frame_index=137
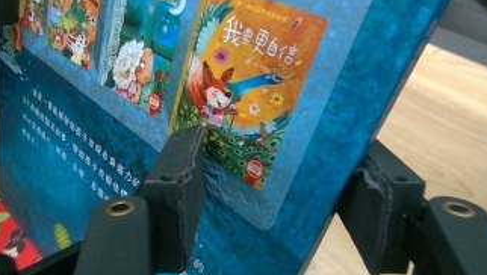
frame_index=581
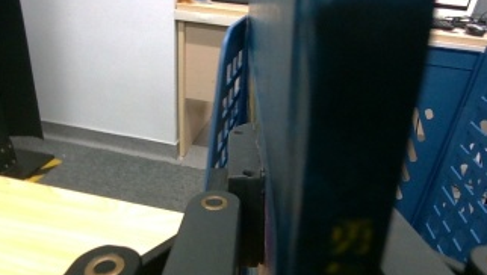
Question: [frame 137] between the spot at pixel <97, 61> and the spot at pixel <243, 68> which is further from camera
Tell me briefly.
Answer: The spot at pixel <97, 61> is the more distant one.

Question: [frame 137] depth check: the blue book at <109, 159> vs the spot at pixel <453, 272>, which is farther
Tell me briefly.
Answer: Farther: the blue book at <109, 159>

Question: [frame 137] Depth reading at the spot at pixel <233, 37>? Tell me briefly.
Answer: Its depth is about 0.088 m.

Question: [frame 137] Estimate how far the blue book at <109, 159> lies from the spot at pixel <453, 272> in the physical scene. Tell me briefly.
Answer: Looks like 0.136 m.

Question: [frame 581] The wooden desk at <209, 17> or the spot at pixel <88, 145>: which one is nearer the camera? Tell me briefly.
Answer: The wooden desk at <209, 17> is in front.

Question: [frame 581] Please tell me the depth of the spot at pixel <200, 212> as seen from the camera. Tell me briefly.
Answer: About 0.068 m from the camera.

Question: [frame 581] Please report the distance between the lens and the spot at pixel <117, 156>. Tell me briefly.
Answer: 1.613 m.

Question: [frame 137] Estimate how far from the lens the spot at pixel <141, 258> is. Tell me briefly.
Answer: Estimated at 0.054 m.

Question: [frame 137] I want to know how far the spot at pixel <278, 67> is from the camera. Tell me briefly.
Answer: That's 0.082 m.

